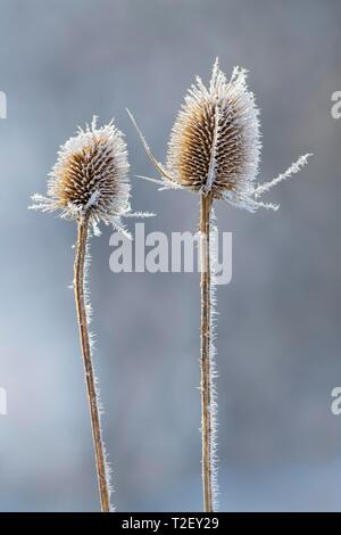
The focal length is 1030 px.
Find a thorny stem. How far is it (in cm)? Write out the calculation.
Pixel: (205, 351)
Edge pixels: (202, 194), (207, 510)
Apparent size = √((207 - 202)² + (510 - 194)²) = 316 px
Real size ≈ 17.5 cm
Depth = focal length × real size / apparent size = 1030 × 17.5 / 316 = 57.0 cm
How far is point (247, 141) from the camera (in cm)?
63.1
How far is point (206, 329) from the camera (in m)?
0.578
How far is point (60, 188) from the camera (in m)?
0.622
